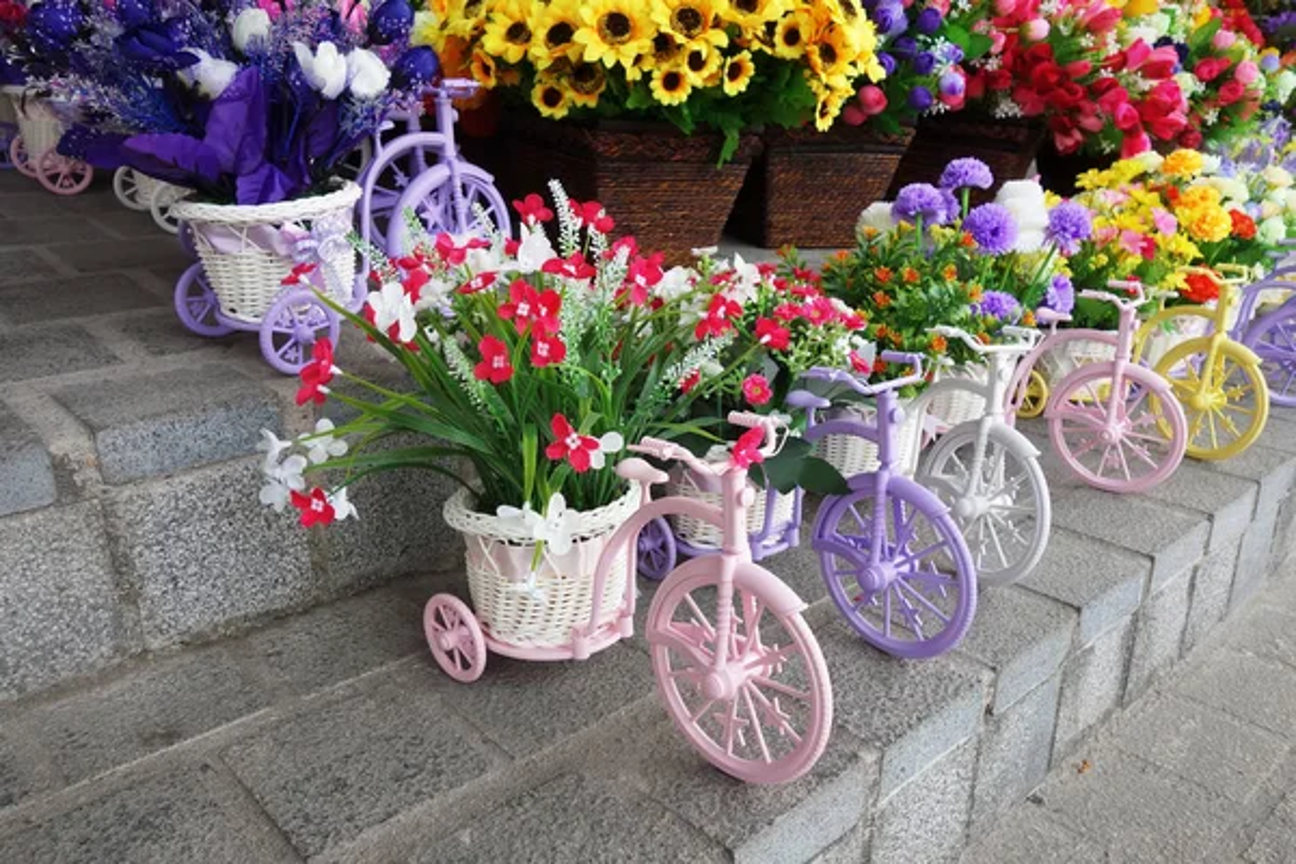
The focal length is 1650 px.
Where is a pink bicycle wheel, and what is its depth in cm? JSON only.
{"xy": [752, 681], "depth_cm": 97.6}
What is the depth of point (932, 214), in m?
1.394
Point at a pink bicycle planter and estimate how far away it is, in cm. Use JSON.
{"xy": [687, 629], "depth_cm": 99.8}
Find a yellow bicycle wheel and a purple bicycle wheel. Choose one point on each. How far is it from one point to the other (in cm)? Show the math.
Yellow bicycle wheel: at (1217, 396), depth ≈ 148.8 cm
Purple bicycle wheel: at (901, 571), depth ≈ 111.1 cm
Offset across the image ≈ 36.6 cm
Depth offset = 148.8 - 111.1 = 37.7 cm
Total distance = √(offset across the image² + depth offset²) = √(36.6² + 37.7²) = 52.5 cm
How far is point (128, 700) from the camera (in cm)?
106.8
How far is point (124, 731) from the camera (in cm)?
103.3
